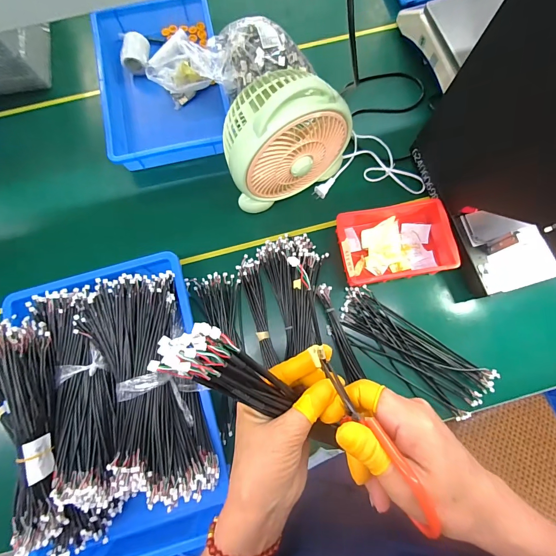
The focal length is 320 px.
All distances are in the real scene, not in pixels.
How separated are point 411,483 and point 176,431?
1.191 ft

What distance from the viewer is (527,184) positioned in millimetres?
413

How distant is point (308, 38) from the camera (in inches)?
29.69

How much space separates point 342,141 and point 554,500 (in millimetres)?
944

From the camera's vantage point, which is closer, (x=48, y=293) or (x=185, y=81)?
(x=48, y=293)

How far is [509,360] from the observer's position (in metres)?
0.584

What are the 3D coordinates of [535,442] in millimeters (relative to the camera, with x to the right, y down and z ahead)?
(630, 403, 791)

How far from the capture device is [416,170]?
2.142ft

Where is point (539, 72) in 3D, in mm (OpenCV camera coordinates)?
(292, -230, 353)

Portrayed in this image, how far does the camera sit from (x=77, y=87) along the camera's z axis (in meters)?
0.771

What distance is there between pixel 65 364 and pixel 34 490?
16.3 cm

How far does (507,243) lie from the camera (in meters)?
0.514

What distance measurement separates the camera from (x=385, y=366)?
57.6cm

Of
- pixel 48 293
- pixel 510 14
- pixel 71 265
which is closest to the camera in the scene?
pixel 510 14

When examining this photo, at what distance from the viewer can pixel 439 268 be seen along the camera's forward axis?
0.586 meters

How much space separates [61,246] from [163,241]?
0.700 feet

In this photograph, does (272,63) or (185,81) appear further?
(185,81)

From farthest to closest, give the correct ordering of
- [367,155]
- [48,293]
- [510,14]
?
[367,155], [48,293], [510,14]

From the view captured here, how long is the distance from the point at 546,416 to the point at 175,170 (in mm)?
1059

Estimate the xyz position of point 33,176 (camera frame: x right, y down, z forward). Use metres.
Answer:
(-0.534, -0.222, 0.706)

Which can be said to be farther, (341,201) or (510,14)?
(341,201)

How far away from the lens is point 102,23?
2.241ft

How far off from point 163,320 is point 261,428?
1.062ft
